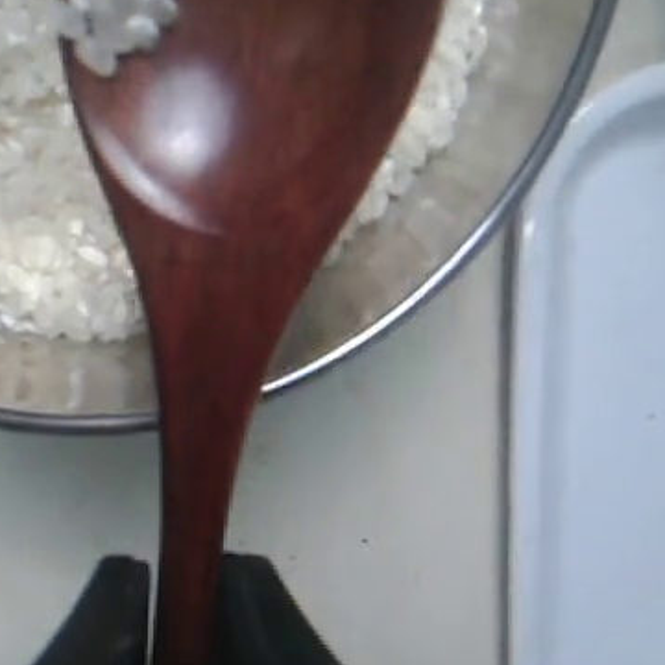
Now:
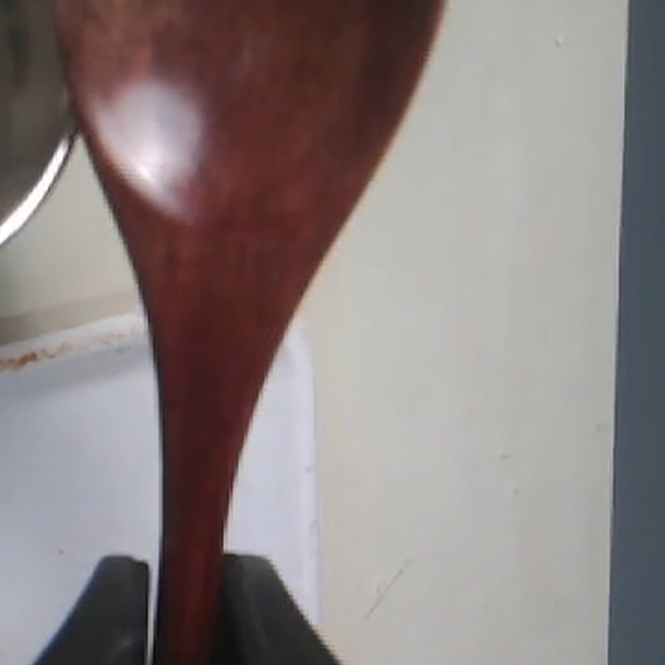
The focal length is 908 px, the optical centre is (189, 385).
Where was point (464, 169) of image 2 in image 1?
out of view
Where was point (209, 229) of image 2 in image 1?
moved
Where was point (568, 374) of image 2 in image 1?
out of view
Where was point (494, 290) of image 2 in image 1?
out of view
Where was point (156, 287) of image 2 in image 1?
moved
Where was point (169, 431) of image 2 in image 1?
moved
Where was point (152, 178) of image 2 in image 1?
moved
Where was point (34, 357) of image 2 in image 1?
out of view
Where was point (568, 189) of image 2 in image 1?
out of view
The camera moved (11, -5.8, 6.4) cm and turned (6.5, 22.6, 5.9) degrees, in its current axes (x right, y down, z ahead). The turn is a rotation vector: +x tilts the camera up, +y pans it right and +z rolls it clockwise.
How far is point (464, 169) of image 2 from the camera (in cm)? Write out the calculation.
In image 1: out of view, so can't triangulate
Estimated depth ≈ 28.5 cm
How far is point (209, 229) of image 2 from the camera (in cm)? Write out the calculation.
In image 1: it moved, so can't triangulate
Estimated depth ≈ 8.6 cm
